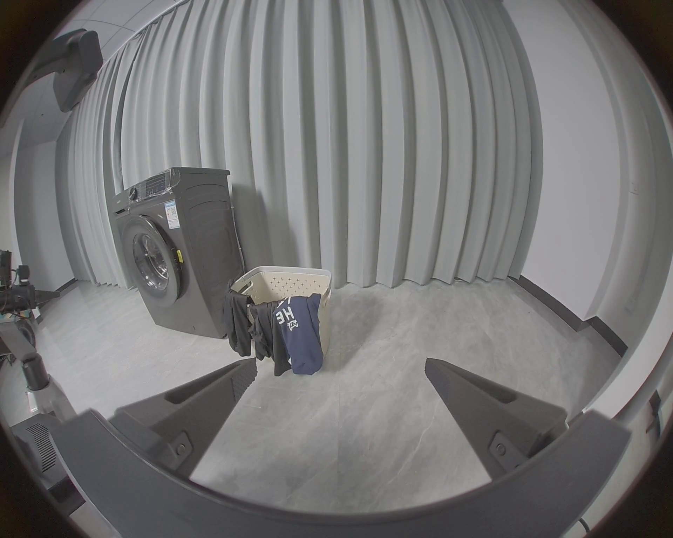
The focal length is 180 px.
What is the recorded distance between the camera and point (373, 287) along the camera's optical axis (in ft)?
4.254

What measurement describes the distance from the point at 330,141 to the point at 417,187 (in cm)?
60.2

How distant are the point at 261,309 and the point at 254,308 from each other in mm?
37

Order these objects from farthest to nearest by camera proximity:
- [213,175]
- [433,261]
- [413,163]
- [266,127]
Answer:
[433,261] > [413,163] > [266,127] > [213,175]

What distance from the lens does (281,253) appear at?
1203 millimetres

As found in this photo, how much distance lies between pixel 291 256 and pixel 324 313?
700mm

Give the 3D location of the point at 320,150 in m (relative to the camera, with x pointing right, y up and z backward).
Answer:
(-0.099, 0.696, -0.956)

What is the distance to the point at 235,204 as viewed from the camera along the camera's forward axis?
1.026 m

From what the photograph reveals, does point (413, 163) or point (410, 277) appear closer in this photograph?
point (413, 163)

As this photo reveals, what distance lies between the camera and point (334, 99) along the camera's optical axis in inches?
31.10

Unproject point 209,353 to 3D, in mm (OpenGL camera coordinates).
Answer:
(-626, -416, -737)

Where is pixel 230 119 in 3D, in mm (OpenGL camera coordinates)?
(-648, 906, -815)

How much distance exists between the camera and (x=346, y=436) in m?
0.446

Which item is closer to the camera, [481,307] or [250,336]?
[250,336]

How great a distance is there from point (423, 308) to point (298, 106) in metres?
1.381

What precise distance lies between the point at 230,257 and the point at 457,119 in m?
1.588

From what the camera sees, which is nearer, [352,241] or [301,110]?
[301,110]

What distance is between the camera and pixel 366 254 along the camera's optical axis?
1.178 meters

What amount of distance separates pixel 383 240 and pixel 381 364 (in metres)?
0.759

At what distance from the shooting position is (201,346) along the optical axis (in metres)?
0.772

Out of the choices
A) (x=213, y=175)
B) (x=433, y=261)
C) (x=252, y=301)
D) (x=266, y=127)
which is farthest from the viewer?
(x=433, y=261)

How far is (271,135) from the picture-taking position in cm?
89.7

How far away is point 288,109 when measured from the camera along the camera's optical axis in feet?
2.774
